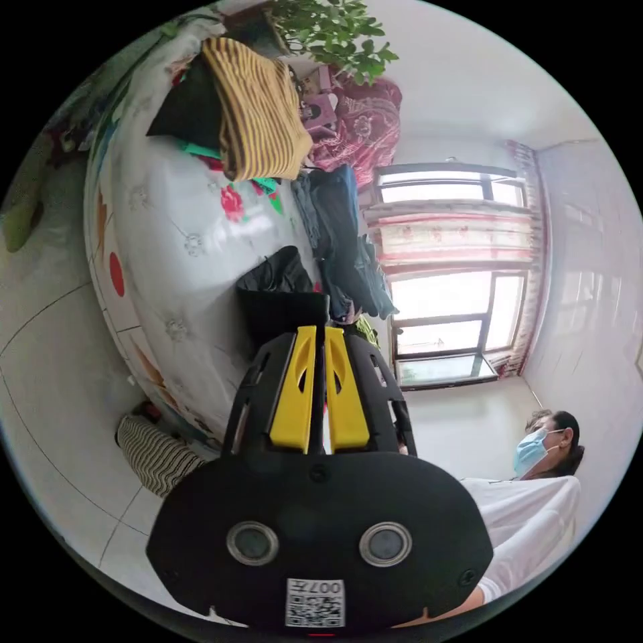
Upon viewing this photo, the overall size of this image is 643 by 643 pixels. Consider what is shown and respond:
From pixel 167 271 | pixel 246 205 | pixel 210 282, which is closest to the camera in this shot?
pixel 167 271

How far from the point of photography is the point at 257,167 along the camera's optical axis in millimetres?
283

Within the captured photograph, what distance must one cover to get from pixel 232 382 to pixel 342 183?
2.919 feet

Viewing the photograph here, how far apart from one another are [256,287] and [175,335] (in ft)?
0.744

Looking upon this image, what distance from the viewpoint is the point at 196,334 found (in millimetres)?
288

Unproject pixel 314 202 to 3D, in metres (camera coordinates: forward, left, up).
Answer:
(0.796, 0.055, 0.602)

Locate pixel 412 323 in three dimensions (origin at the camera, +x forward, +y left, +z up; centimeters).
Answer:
(290.9, -144.5, 4.4)

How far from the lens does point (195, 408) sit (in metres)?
0.293

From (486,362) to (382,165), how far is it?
3.264 meters

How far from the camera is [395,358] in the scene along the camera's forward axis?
3.212 m

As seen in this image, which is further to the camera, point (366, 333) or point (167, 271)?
point (366, 333)

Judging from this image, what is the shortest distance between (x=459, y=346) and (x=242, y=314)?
352.8cm

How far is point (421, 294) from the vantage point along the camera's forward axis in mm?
2607

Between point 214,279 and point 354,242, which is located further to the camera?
point 354,242

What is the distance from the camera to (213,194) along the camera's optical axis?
0.297 meters

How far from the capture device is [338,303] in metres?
1.038

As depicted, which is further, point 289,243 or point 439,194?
point 439,194

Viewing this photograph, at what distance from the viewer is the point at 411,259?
7.324 ft

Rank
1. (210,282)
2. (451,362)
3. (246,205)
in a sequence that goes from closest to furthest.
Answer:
(210,282) < (246,205) < (451,362)

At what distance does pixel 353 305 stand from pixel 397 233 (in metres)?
1.700

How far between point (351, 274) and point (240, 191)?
0.670 m

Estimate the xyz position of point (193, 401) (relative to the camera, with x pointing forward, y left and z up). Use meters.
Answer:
(0.288, 0.254, -0.144)

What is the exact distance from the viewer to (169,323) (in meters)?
0.250
